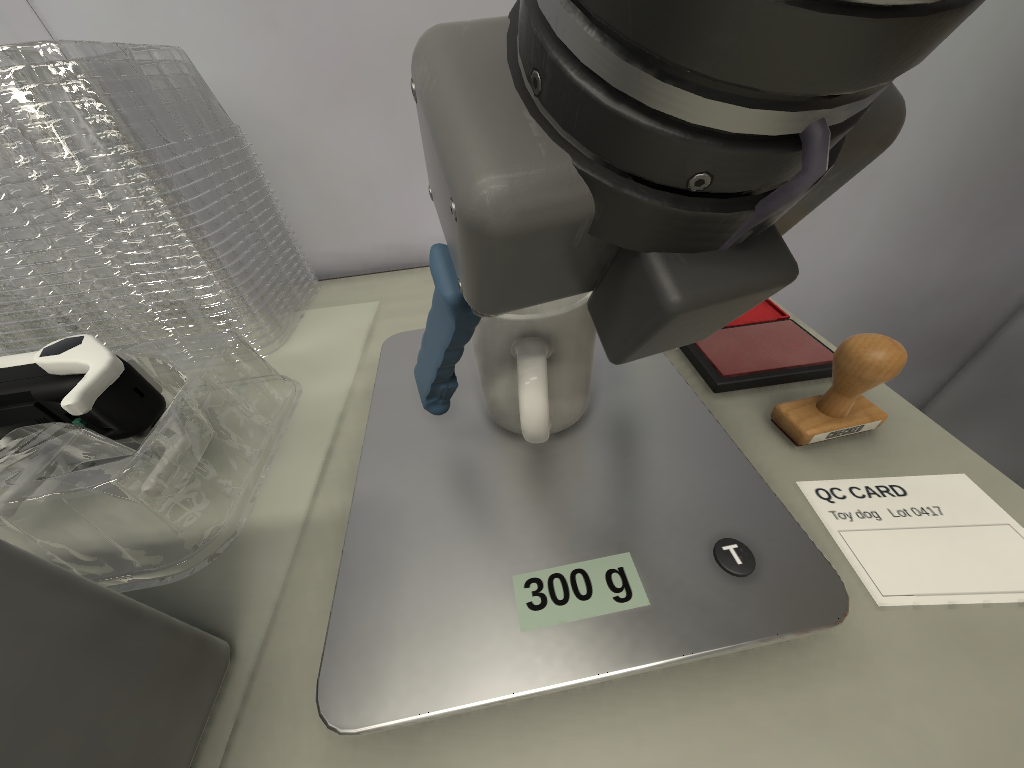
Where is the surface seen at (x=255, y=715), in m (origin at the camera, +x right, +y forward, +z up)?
(-0.120, 0.168, -0.155)

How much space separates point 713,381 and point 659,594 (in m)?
0.183

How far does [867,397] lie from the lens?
0.902 feet

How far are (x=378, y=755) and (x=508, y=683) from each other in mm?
67

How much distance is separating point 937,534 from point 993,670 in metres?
0.064

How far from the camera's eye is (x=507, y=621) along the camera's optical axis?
0.164m

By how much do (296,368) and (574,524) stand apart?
0.321 metres

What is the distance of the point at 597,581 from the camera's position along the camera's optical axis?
0.173m

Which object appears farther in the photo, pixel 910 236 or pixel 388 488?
pixel 910 236

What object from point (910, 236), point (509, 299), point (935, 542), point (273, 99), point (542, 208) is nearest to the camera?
point (542, 208)

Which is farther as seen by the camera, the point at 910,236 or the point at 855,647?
the point at 910,236

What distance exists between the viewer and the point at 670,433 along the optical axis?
0.234 m

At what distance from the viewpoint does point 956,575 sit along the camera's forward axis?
0.184 metres

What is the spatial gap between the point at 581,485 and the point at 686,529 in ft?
0.190

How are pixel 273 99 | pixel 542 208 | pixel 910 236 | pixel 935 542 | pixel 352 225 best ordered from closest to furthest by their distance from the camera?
pixel 542 208, pixel 935 542, pixel 273 99, pixel 352 225, pixel 910 236

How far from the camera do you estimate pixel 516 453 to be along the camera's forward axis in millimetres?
233

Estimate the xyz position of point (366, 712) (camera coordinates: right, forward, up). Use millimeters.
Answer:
(-59, 145, -132)

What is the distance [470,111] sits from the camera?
62 millimetres

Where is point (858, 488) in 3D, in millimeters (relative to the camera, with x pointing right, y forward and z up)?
(213, 222, -64)

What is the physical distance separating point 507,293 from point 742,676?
0.202 metres

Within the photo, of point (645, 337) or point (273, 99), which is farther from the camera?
point (273, 99)

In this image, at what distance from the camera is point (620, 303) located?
8.6 cm

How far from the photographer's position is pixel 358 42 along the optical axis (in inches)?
14.76
